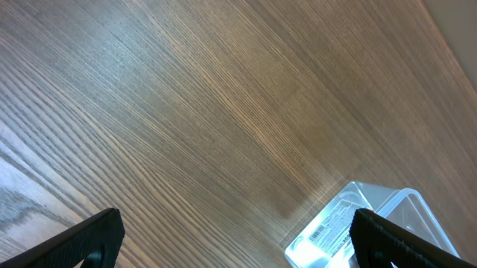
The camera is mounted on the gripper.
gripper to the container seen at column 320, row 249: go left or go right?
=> right
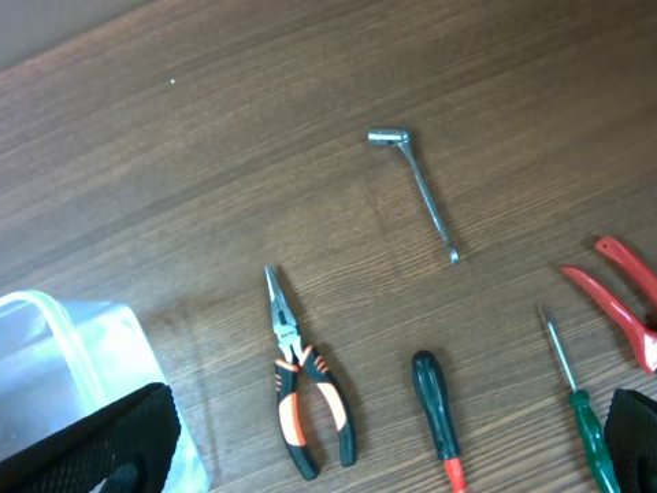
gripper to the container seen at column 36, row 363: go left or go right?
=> left
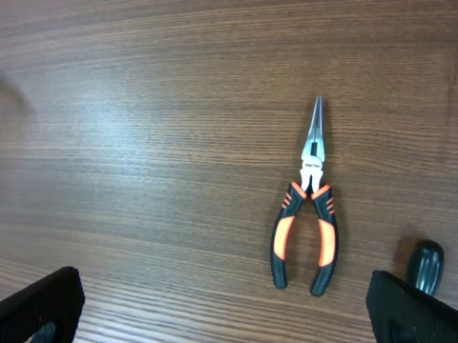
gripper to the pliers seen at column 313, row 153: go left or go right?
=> right
